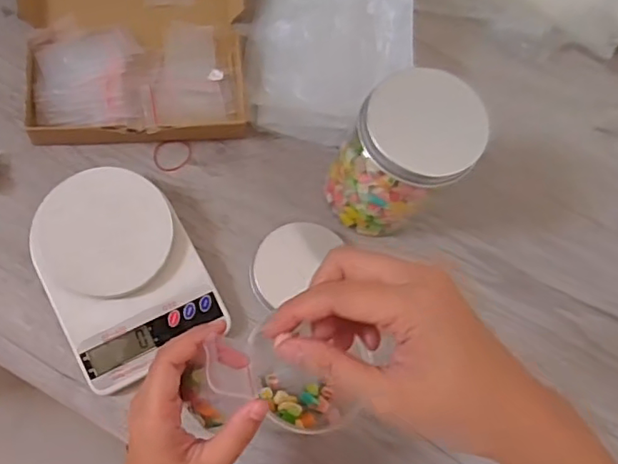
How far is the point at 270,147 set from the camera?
54.6cm

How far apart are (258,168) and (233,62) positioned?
0.115m

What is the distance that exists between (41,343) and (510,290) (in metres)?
0.427

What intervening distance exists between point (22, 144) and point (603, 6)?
1.943ft

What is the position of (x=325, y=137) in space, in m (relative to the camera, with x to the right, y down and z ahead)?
(0.011, -0.089, 0.548)

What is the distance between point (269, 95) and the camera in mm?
556

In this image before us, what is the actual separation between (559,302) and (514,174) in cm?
12.8

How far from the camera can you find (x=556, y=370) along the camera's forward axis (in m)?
0.541

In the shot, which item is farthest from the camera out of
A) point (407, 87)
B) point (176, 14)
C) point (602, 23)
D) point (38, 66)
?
point (602, 23)

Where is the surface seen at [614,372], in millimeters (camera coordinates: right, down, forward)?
(253, 122, 542)

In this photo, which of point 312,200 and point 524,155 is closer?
point 312,200

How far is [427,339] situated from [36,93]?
43.6 cm

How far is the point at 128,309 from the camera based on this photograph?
0.444 meters

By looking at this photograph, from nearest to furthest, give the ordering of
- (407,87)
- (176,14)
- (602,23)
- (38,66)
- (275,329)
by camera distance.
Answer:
(275,329) → (407,87) → (38,66) → (176,14) → (602,23)

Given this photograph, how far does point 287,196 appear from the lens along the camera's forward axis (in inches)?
20.85

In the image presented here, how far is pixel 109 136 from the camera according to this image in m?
0.486

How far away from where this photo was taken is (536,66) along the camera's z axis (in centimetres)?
65.1

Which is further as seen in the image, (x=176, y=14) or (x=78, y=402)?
(x=176, y=14)

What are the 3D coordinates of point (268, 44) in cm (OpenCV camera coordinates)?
(-4.5, -18.6, 57.0)

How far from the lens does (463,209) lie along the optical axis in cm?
57.7

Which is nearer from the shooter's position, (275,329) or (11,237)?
(275,329)

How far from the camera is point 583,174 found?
24.31 inches

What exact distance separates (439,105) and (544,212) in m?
0.223
